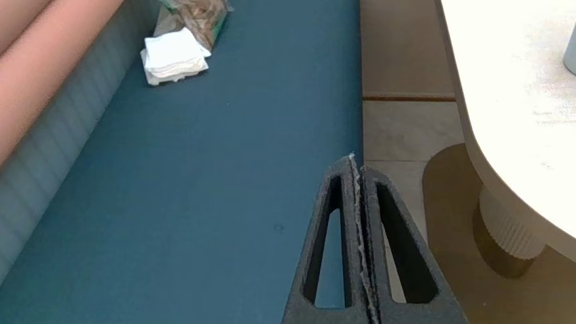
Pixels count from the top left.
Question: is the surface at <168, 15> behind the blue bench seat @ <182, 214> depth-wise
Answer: Yes.

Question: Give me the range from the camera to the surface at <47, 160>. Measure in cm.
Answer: 75

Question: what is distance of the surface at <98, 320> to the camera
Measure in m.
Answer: 0.59

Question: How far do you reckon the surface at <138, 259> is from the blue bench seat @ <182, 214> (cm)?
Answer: 10

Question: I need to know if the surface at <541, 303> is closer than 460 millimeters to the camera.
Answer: No.

